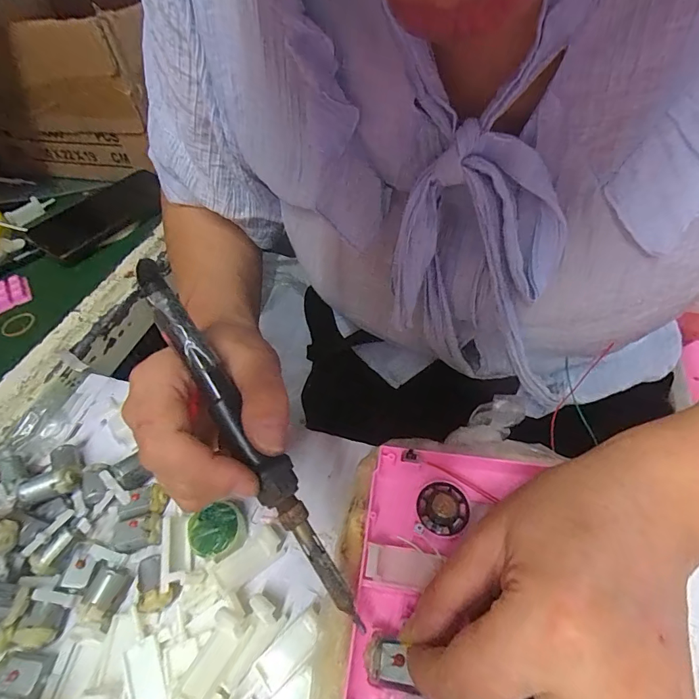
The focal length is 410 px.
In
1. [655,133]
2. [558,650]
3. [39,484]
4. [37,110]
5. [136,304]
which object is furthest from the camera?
[37,110]

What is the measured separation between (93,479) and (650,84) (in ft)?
1.190

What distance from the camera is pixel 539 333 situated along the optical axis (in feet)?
0.796

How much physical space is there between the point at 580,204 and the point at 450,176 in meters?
0.064

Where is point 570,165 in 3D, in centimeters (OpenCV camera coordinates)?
(10.0, -8.3, 18.6)

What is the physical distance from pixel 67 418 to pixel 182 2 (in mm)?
294

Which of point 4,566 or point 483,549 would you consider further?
point 4,566

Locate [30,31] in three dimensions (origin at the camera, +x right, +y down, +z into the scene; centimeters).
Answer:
(-35.5, -35.3, 45.7)

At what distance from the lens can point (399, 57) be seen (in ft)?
0.583

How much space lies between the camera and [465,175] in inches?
7.43

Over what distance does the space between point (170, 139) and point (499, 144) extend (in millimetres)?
242

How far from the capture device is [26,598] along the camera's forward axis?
0.750 ft

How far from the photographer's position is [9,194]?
1.852 ft

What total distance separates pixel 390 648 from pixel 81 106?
0.660 meters

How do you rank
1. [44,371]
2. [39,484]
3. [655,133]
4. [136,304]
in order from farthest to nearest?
1. [136,304]
2. [44,371]
3. [39,484]
4. [655,133]

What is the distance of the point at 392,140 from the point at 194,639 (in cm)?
27.8

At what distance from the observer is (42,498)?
0.263 metres

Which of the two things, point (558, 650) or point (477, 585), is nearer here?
point (558, 650)

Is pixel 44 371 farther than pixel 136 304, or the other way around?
pixel 136 304

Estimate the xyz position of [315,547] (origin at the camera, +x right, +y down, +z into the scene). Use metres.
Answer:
(-0.015, 0.088, 0.183)

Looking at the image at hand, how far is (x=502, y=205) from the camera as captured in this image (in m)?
0.195

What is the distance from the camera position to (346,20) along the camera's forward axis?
0.579 ft

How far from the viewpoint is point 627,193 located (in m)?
0.179
